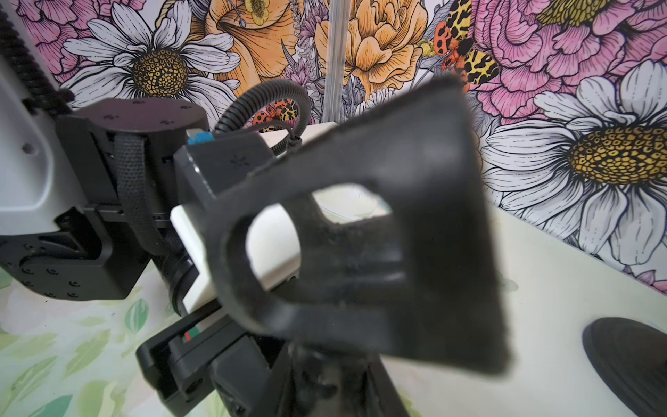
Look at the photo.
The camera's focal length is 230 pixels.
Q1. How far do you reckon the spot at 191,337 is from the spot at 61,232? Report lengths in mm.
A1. ~111 millimetres.

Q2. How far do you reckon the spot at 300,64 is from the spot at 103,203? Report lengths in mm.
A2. ~617 millimetres.

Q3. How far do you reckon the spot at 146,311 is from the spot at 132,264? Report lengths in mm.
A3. ~92 millimetres.

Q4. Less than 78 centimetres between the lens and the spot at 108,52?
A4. Yes.

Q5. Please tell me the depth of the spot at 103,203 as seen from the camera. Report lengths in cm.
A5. ~14.5 centimetres.

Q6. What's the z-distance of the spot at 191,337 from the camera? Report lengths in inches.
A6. ~4.2 inches.

